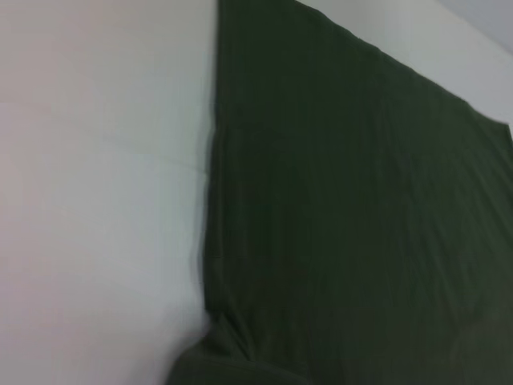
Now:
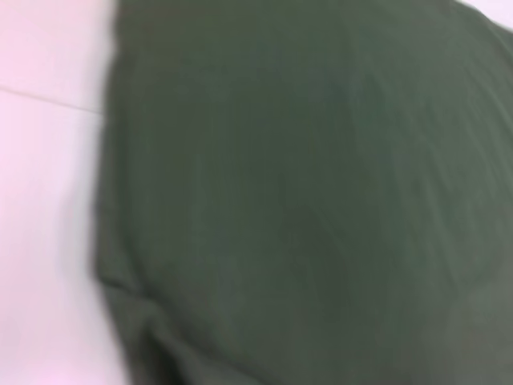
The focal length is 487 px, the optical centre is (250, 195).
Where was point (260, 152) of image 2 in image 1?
[316, 212]
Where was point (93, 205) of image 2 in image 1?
[208, 246]
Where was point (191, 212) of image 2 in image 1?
[273, 256]
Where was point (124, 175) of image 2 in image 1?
[227, 223]
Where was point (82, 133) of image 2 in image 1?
[196, 188]
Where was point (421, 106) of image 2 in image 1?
[427, 182]
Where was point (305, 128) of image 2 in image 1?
[346, 194]
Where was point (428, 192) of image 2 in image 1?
[435, 254]
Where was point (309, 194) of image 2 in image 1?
[352, 248]
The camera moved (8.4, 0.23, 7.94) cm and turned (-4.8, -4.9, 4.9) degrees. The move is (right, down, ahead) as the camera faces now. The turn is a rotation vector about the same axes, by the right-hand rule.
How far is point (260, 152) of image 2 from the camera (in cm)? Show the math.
Same point in image 1: (316, 212)
Lens distortion: small
Without the rotation = (316, 212) rotated by (4.8, 4.9, -4.9) degrees = (359, 164)
Disparity in x = 359 − 260 = 99 px
Pixels from centre = 359 − 250 = 109 px
Depth = (focal length × move right − pixels from centre × move ahead) / disparity = (487 × 8.4 − 109 × 7.94) / 99 = (4090.8 − 865.46) / 99 = 3225.34 / 99 = 32.6 cm
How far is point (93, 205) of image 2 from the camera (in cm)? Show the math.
Same point in image 1: (208, 246)
Lens distortion: small
Without the rotation = (208, 246) rotated by (4.8, 4.9, -4.9) degrees = (253, 207)
Disparity in x = 253 − 93 = 160 px
Pixels from centre = 253 − 250 = 3 px
Depth = (focal length × move right − pixels from centre × move ahead) / disparity = (487 × 8.4 − 3 × 7.94) / 160 = (4090.8 − 23.82) / 160 = 4066.98 / 160 = 25.4 cm
